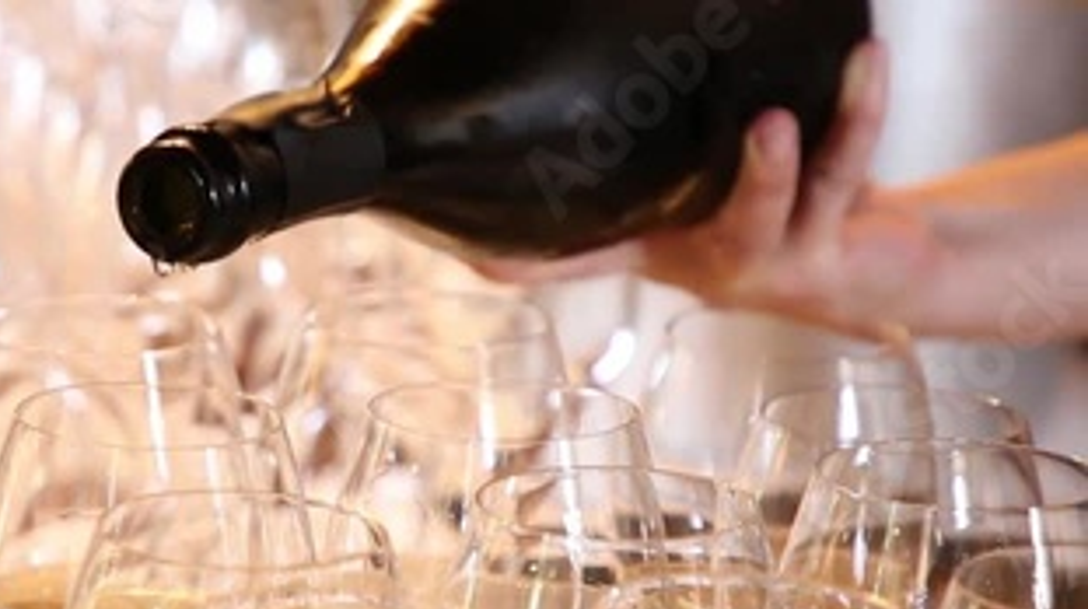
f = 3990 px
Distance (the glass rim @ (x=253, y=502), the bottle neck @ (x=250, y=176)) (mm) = 114
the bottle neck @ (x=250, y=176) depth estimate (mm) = 869
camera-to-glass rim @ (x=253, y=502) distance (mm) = 779
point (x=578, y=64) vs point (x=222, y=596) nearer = point (x=222, y=596)
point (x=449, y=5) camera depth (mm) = 976
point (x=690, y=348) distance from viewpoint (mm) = 1009
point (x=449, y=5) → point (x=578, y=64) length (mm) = 37
